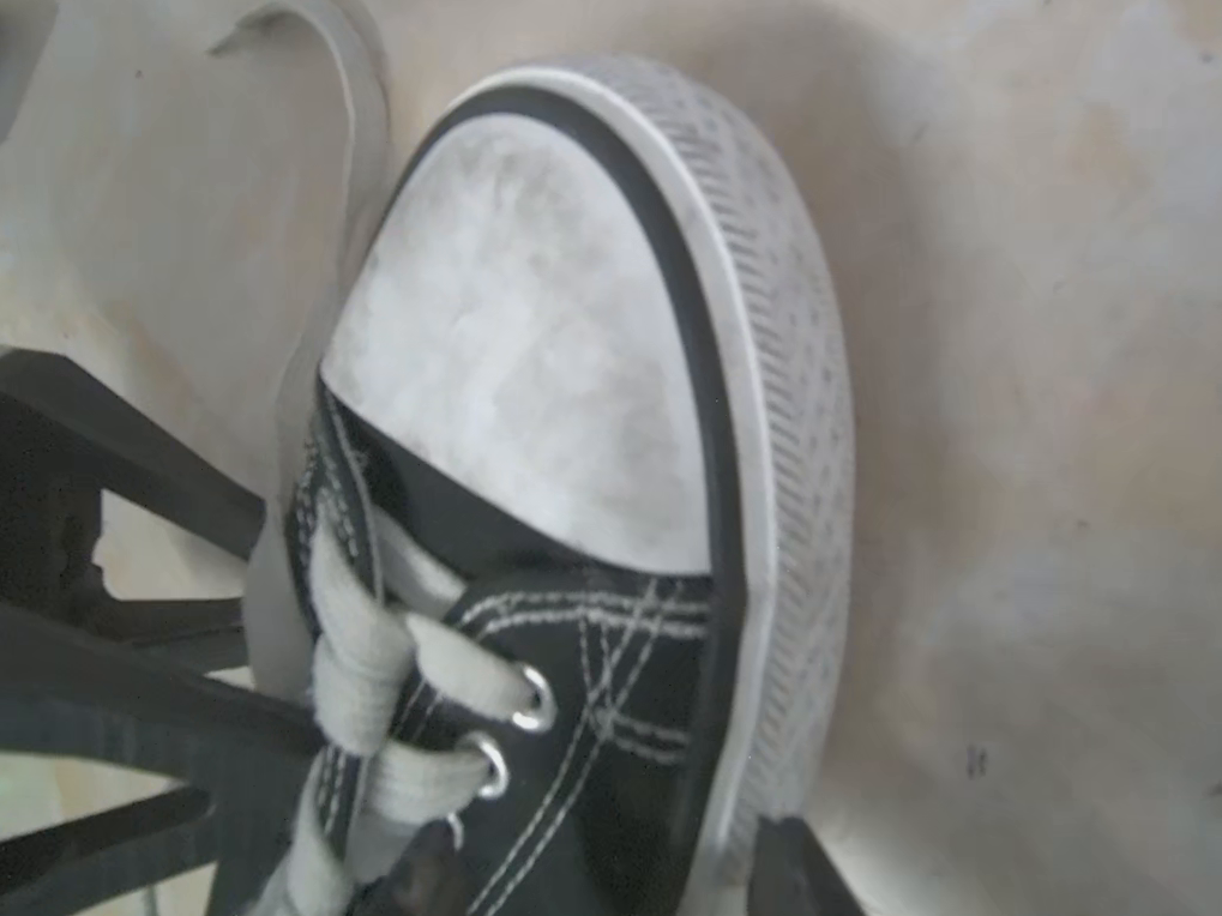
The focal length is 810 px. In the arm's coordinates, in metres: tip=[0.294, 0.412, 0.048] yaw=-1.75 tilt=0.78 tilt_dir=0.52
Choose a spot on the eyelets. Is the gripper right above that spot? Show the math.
Eyelets: pixel (543, 706)
Going straight down, the gripper lands at: (622, 830)
Offset right in the picture ≈ -0.011 m
Offset up in the picture ≈ 0.011 m
Picture right, in the arm's axes = (cos(yaw), sin(yaw)) = (cos(-1.75), sin(-1.75)) = (-0.178, -0.984)
Picture up, in the arm's axes = (-sin(yaw), cos(yaw)) = (0.984, -0.178)
Move = offset right * picture right + offset up * picture up = -0.011 * (-0.178, -0.984) + 0.011 * (0.984, -0.178) = (0.013, 0.009) m
New position = tip + move = (0.294, 0.412) + (0.013, 0.009) = (0.307, 0.421) m
Distance to move = sqrt(0.013^2 + 0.009^2) = 0.016 m
Lined up (within 0.02 m)? 0.016 < 0.02, so yes
